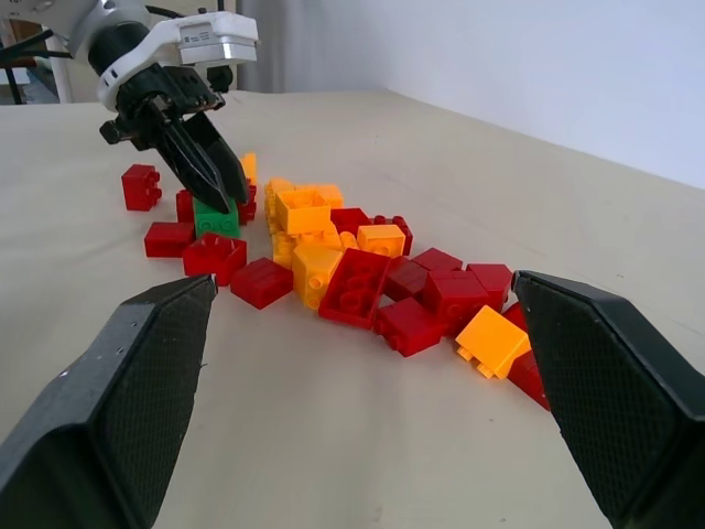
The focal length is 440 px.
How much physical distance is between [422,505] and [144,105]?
276mm

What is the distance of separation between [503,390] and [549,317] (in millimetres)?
168

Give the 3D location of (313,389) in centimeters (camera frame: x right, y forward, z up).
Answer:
(-1.7, 22.5, -6.7)

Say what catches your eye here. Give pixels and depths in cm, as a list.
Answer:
- green block (216, 218): 31.9 cm

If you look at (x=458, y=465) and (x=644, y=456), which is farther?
(x=458, y=465)

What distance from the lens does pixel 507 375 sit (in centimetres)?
24.6

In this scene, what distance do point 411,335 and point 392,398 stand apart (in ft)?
0.131

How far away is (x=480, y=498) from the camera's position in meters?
0.183

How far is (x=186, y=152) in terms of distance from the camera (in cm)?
28.6

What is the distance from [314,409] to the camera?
21.5 cm

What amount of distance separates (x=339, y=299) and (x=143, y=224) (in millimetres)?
186

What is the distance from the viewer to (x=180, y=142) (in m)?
0.284

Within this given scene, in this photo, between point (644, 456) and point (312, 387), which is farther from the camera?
point (312, 387)

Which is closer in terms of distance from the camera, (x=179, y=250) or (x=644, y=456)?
(x=644, y=456)

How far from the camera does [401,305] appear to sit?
272 mm

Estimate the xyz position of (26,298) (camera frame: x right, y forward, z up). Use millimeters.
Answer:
(-194, 262, -23)

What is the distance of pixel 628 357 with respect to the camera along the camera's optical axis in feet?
0.212

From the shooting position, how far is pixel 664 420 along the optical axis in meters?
0.058
